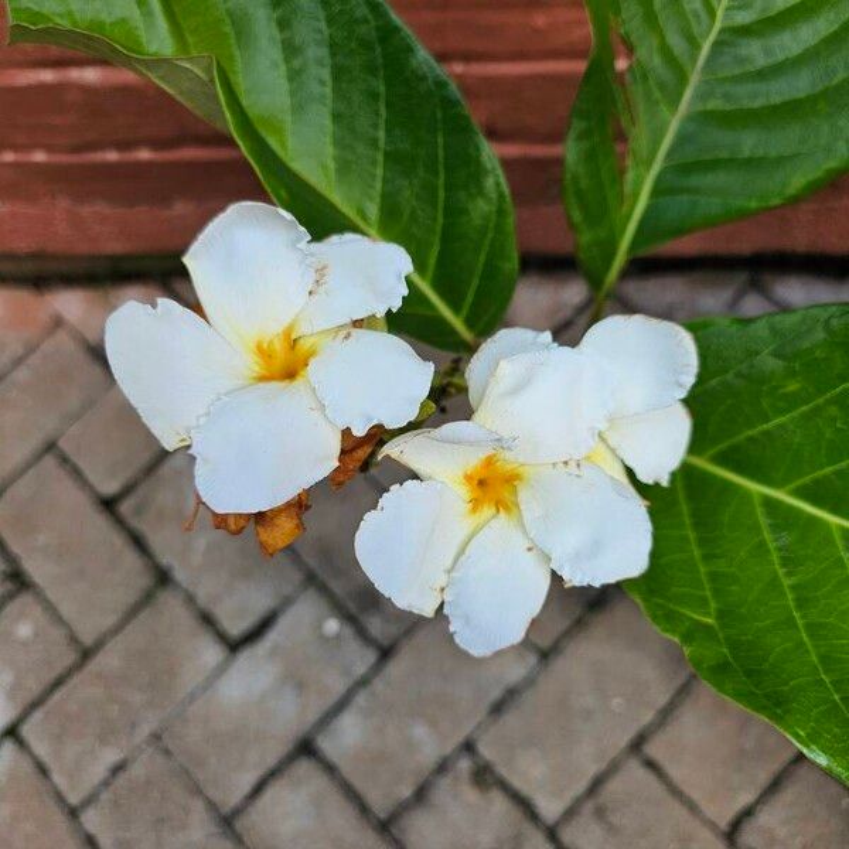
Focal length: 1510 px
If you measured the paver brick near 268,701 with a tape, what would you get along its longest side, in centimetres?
That's around 15.6 centimetres.
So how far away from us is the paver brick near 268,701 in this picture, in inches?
44.1 inches, roughly.
